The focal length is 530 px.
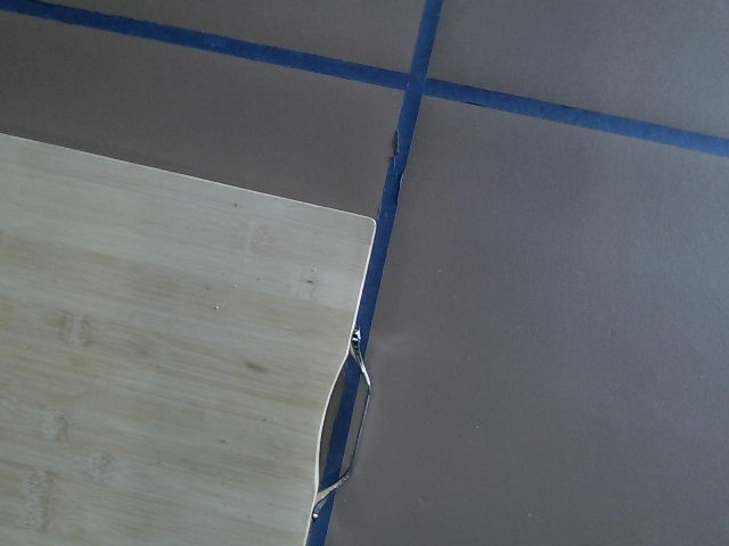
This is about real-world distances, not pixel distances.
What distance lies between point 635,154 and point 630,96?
35 millimetres

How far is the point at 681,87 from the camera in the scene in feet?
1.02

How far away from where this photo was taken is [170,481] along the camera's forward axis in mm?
312

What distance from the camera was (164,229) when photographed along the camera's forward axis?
1.015ft

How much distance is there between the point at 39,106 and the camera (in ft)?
1.05

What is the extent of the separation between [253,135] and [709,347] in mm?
303

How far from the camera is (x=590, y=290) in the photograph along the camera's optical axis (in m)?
0.32

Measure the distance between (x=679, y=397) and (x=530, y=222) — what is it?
140 millimetres

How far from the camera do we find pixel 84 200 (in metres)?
0.31

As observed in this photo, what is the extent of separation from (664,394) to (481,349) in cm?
11.4

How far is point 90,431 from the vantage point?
1.024 ft

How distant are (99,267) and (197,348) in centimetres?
7.5

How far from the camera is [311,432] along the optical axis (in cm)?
31.0

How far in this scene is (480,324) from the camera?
1.044 feet

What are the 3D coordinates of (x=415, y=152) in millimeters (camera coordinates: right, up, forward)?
(30, 71, 316)

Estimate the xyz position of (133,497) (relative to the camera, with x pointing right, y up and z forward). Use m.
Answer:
(-0.138, -0.135, 0.312)

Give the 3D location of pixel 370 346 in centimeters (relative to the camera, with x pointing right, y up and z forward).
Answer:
(0.3, -4.6, 31.9)

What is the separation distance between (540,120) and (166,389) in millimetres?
274
